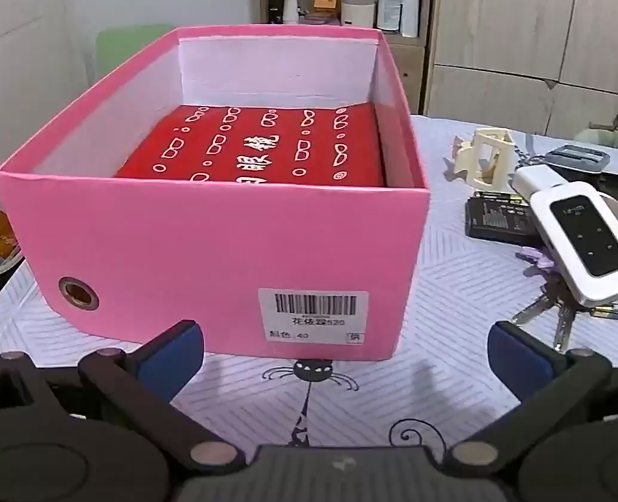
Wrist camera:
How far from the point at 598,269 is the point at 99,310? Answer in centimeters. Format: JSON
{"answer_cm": 31.4}
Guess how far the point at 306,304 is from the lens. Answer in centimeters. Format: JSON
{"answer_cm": 20.8}
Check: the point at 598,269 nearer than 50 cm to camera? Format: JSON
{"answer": true}
